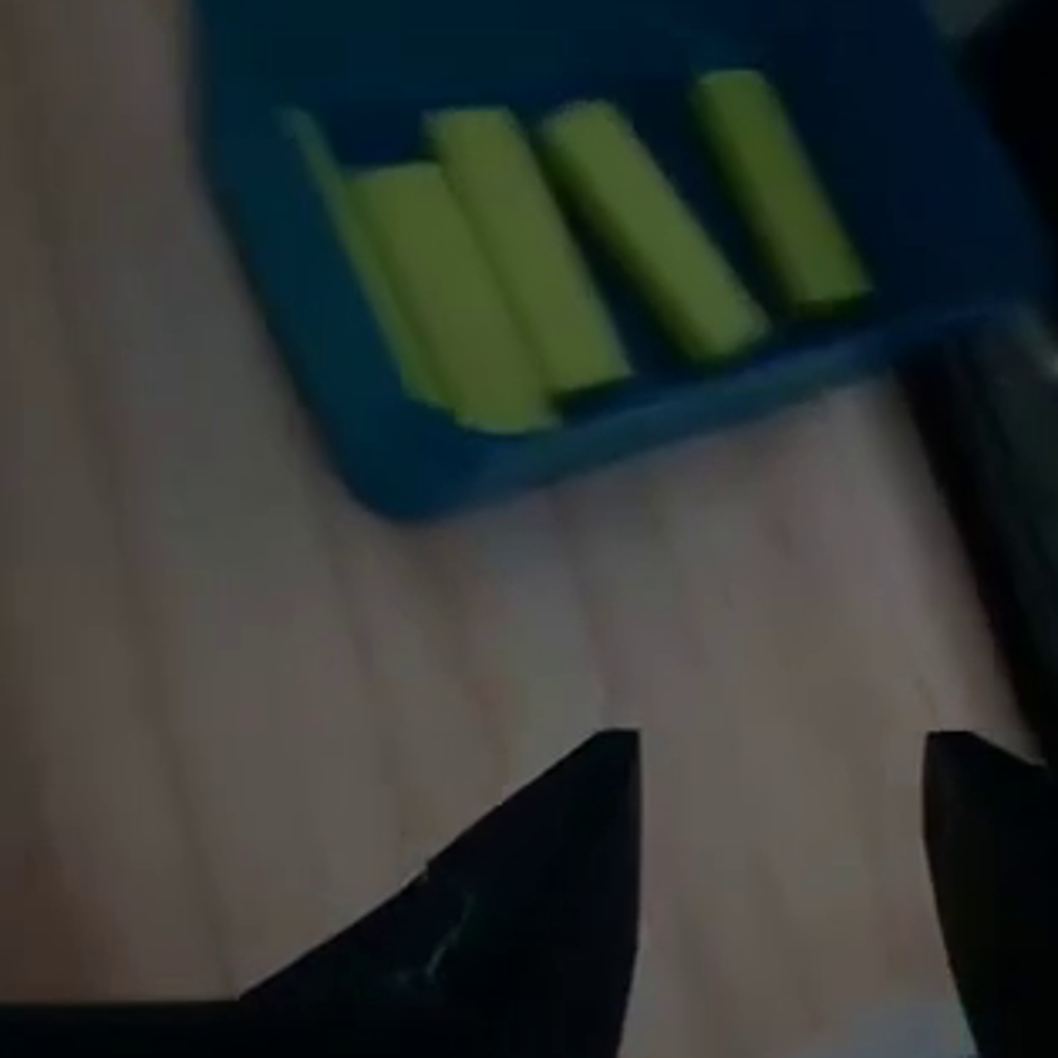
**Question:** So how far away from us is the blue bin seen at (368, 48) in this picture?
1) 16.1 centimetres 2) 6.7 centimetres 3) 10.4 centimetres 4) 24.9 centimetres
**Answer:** 4)

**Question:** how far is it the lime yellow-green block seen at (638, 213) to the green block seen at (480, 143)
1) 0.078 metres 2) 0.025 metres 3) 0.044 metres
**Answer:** 3)

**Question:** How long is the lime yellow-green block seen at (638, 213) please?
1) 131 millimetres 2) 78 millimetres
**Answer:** 2)

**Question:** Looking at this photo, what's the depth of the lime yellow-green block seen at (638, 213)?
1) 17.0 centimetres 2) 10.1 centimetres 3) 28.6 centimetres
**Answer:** 3)

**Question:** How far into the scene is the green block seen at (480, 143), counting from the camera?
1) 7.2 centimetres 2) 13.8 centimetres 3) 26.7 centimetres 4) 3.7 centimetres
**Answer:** 3)

